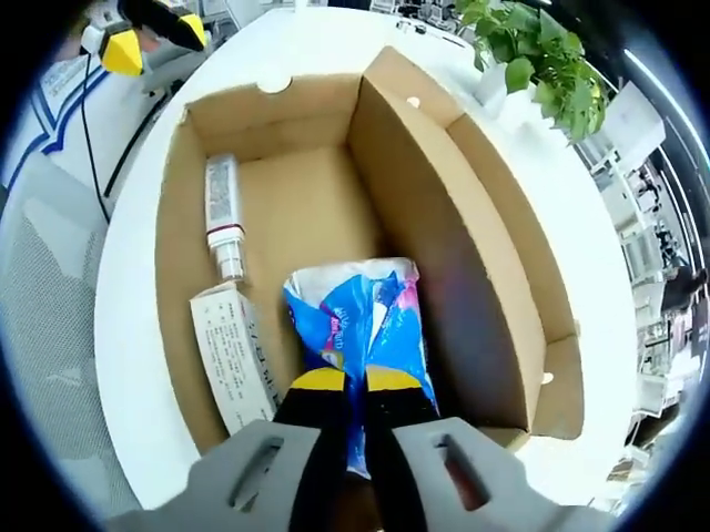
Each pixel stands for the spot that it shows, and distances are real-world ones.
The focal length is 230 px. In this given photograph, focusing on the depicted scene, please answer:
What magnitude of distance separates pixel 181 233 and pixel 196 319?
0.053 m

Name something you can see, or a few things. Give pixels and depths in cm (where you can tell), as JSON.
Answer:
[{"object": "plant", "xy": [533, 68]}, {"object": "open shoe box", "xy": [488, 255], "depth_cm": 11.8}, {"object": "blue soft pack", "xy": [364, 333], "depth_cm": 10.5}]

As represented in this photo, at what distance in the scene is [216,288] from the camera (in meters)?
0.102

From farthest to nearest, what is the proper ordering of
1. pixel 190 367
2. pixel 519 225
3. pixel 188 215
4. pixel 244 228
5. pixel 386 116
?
pixel 519 225 → pixel 244 228 → pixel 386 116 → pixel 188 215 → pixel 190 367

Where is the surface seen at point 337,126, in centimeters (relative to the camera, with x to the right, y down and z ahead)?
(-1.7, -13.1, 19.9)

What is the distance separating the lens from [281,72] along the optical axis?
0.284 meters

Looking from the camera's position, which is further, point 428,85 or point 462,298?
point 428,85

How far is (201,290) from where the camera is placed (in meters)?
0.121

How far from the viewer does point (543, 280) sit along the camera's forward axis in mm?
184

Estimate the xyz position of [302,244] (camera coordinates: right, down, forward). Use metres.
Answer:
(-0.042, -0.014, 0.181)

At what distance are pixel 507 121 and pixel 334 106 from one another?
1.372 feet

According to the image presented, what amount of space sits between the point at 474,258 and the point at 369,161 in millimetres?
126

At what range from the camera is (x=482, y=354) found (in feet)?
0.371

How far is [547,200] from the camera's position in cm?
29.3

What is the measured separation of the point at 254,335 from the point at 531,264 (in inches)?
9.98

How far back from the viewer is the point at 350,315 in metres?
0.111

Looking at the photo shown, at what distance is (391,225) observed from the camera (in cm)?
18.5

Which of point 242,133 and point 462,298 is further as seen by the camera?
point 242,133
